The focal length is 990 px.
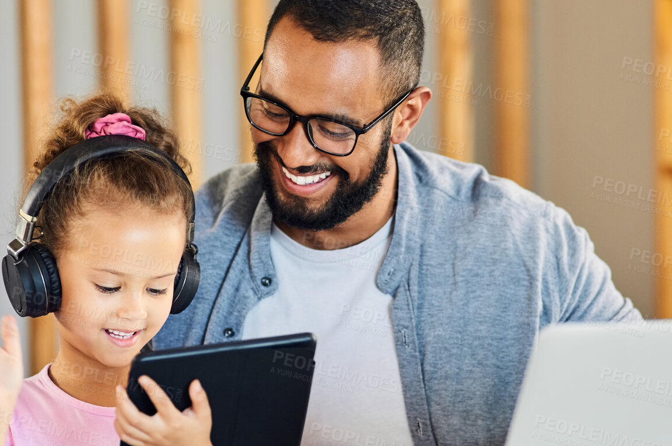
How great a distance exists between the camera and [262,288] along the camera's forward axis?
1.50 m

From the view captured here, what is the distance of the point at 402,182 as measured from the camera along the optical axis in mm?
1565

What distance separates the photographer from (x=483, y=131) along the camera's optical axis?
2632mm

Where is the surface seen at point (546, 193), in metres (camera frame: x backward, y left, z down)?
(-2.60, -0.56, -0.08)

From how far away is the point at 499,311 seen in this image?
1.46 m

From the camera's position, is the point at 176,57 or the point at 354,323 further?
the point at 176,57

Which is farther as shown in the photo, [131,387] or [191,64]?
[191,64]

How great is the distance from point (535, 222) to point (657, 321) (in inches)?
29.6

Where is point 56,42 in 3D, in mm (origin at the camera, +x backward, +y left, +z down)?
(-2068, 575, -371)

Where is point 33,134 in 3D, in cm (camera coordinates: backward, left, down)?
(-190, 57, -17)

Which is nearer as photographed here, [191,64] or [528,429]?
[528,429]

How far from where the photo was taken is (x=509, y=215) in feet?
5.01

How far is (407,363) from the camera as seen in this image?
1435mm

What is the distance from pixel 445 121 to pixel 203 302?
1.13 meters

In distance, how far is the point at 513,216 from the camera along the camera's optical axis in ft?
5.01

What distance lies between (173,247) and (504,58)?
1.57 m

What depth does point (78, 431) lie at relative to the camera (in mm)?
1188

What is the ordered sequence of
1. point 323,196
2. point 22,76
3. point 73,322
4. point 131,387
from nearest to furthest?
point 131,387
point 73,322
point 323,196
point 22,76

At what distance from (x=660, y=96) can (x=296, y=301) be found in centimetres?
121

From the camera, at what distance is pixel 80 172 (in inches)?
46.3

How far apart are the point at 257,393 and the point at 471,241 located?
1.96 feet

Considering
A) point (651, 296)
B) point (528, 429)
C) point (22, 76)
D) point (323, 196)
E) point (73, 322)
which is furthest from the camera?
point (651, 296)

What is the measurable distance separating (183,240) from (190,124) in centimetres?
91
